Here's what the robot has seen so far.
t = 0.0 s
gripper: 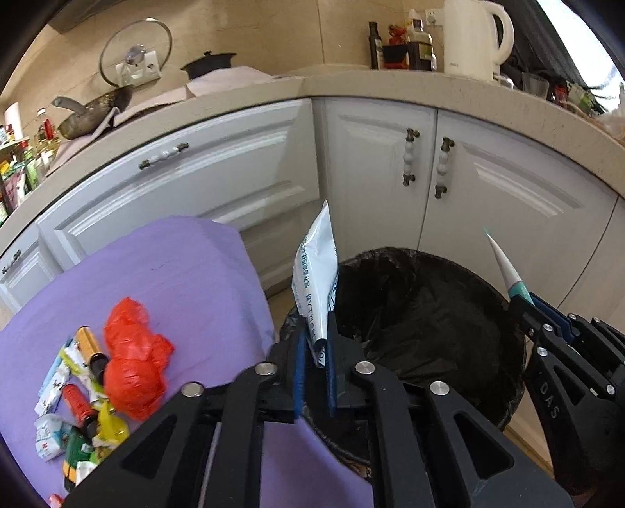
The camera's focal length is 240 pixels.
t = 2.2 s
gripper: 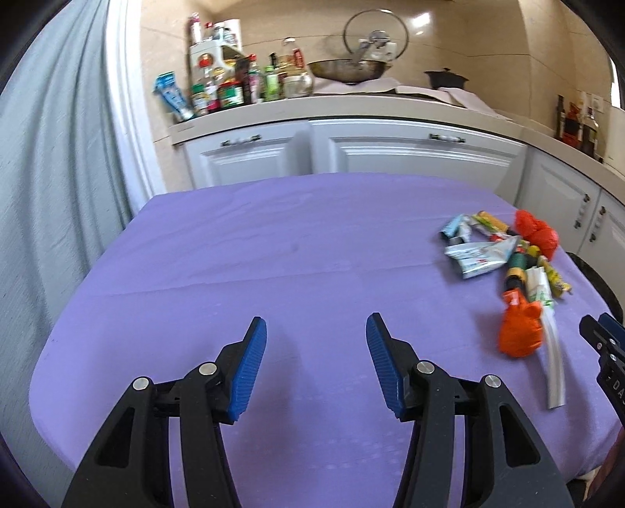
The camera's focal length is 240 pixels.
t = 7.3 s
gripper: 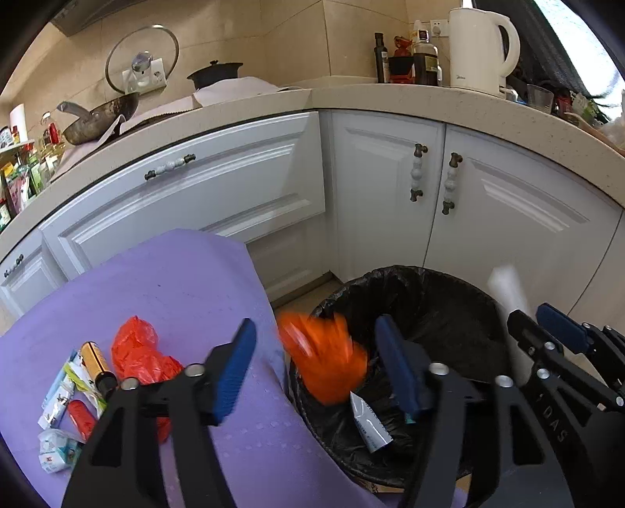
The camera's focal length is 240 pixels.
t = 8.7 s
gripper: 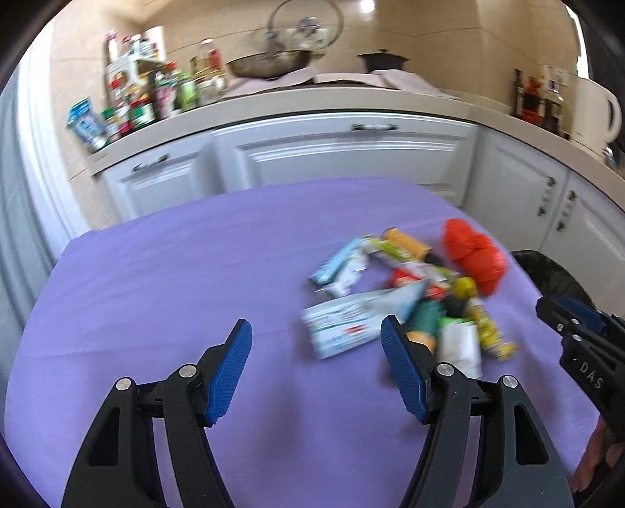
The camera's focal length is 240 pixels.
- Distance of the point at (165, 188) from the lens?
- about 55.2 centimeters
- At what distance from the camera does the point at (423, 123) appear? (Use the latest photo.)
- about 53.2 centimeters
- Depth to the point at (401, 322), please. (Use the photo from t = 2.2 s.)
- about 18.3 centimeters
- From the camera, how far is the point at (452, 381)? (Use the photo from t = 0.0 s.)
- about 26.3 centimeters
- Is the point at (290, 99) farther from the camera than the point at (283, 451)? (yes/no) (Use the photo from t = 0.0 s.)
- yes
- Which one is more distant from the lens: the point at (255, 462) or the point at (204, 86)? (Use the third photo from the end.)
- the point at (204, 86)
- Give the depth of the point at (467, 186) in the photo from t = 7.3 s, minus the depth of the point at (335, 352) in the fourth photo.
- 18.5 centimeters
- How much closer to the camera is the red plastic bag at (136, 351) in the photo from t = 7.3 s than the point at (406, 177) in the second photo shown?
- 32.1 centimeters
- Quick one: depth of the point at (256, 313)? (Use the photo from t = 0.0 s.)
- about 19.9 centimeters
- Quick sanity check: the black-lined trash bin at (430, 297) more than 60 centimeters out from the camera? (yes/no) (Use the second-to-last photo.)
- no
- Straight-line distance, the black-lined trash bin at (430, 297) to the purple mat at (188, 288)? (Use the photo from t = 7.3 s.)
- about 30.5 centimeters
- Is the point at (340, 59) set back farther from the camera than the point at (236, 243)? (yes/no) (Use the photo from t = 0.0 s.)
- yes
